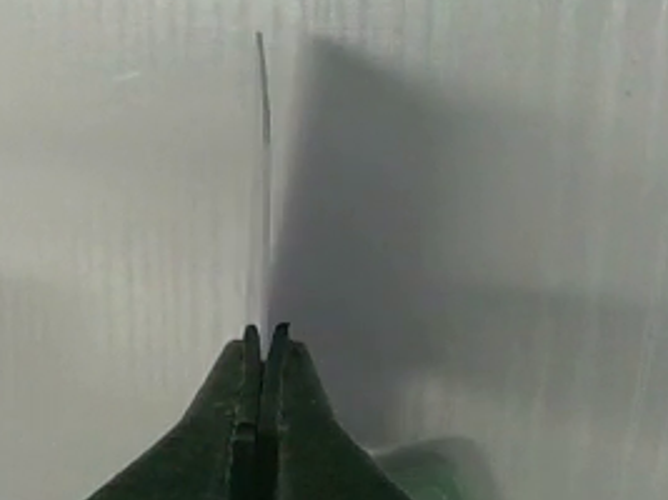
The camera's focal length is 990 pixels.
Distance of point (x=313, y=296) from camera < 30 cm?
Yes.

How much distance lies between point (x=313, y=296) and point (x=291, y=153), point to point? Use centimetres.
2.7 cm.

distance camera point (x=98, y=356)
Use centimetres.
20.2 cm.

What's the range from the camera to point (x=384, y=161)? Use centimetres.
17.6 cm.

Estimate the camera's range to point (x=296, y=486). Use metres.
0.090 m.

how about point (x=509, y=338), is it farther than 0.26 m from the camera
No.

